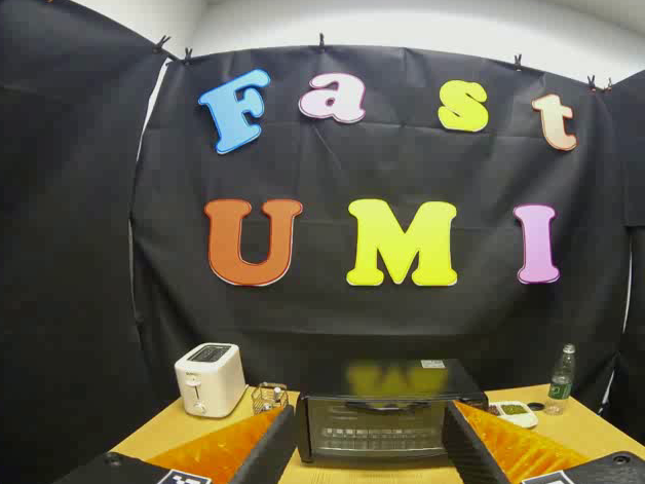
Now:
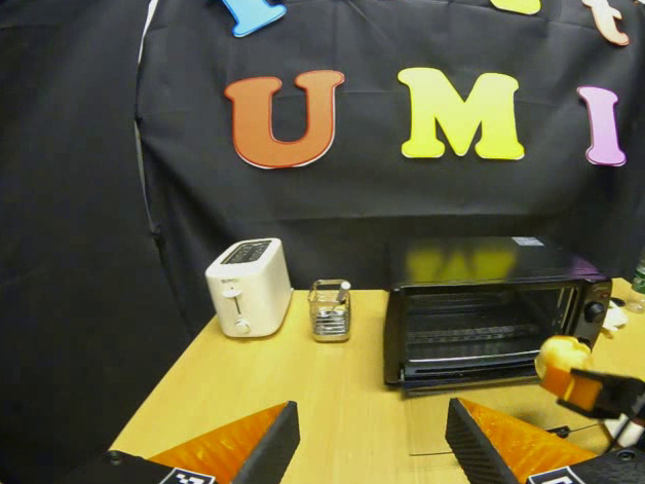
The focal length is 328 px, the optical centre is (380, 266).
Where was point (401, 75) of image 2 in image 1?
[351, 206]
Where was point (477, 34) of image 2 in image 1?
[423, 159]
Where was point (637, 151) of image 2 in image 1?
[576, 259]
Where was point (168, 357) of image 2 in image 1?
[137, 424]
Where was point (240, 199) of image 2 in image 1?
[210, 307]
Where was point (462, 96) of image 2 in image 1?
[403, 227]
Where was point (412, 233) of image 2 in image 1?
[346, 352]
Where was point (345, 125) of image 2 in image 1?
[300, 253]
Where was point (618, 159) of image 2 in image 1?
[551, 275]
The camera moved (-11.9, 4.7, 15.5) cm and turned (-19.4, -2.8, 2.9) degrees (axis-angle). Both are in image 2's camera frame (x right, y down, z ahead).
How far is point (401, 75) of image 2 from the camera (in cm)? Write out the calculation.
Match in image 1: (351, 206)
Lens distortion: too large to triangulate
Estimated depth: about 74.6 cm
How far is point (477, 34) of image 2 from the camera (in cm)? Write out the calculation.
Match in image 1: (423, 159)
Lens distortion: too large to triangulate
Estimated depth: about 68.7 cm
